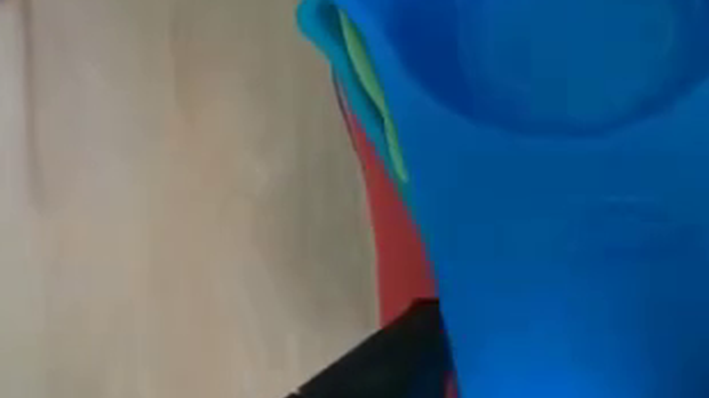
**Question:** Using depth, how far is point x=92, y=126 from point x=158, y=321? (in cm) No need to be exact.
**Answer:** 6 cm

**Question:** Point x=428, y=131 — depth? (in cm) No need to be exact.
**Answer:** 9 cm

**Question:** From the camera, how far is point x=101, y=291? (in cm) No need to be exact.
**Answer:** 21 cm

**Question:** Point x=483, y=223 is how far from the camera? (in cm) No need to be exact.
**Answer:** 9 cm

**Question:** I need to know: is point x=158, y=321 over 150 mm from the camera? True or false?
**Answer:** true

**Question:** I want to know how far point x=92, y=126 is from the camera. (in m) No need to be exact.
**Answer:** 0.23 m

